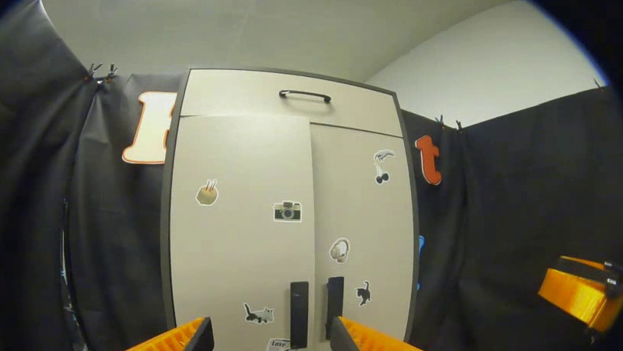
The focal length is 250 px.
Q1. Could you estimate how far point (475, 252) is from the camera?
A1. Roughly 924 millimeters

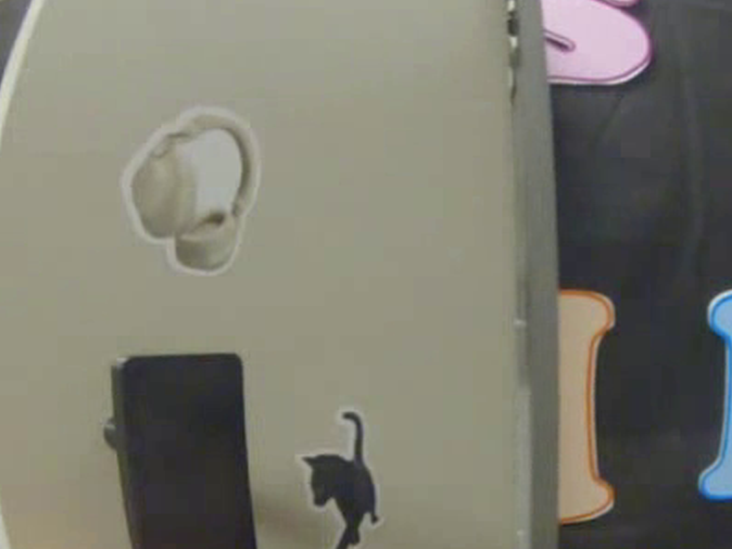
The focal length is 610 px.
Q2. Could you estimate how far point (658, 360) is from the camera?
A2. Roughly 665 millimeters

